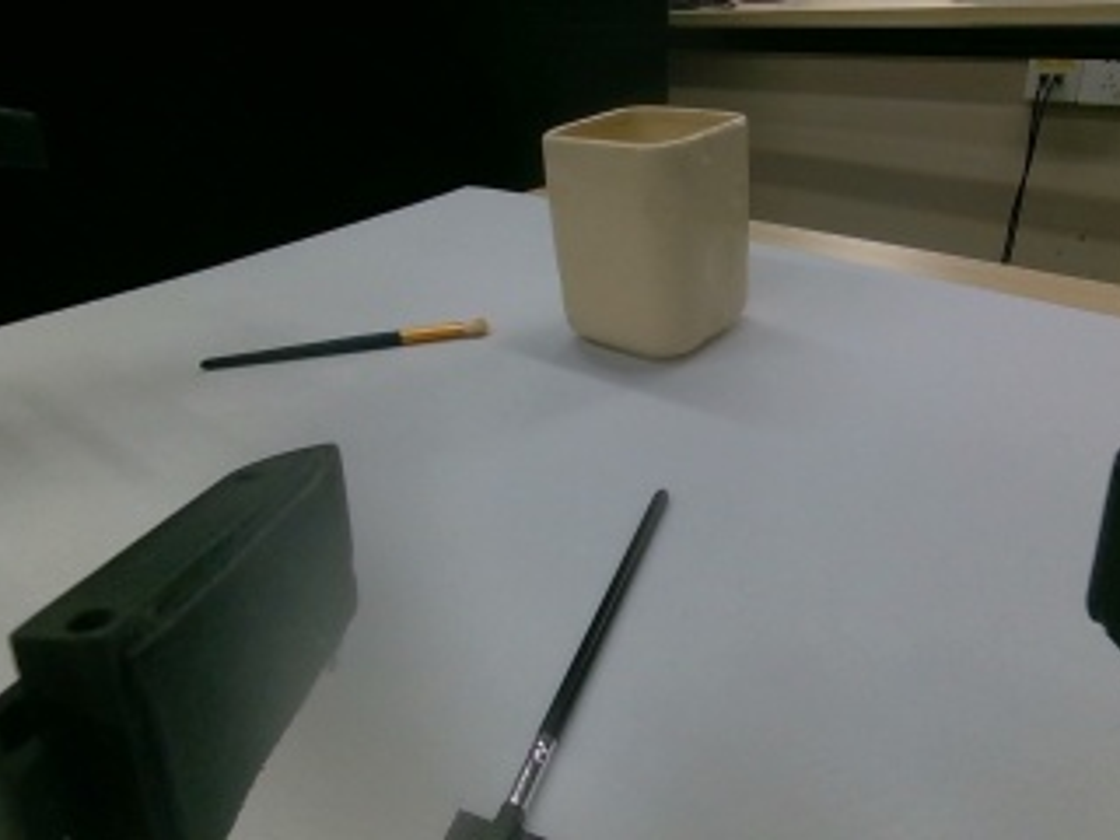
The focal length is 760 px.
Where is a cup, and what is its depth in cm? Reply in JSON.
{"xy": [649, 162], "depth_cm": 33.3}
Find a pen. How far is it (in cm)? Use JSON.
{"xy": [446, 330], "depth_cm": 43.4}
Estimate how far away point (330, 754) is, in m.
0.21
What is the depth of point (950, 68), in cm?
137.7
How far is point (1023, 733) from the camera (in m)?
0.20
